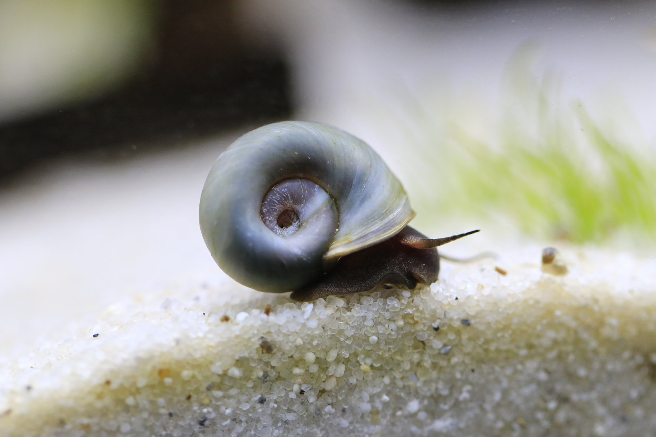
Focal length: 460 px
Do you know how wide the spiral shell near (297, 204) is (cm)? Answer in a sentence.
A grasp on the spiral shell near (297, 204) requires a jaw opening of about 1.3 centimetres.
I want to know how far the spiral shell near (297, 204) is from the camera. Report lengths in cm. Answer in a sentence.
Relative to the camera, the spiral shell near (297, 204) sits at a depth of 3.0 centimetres.
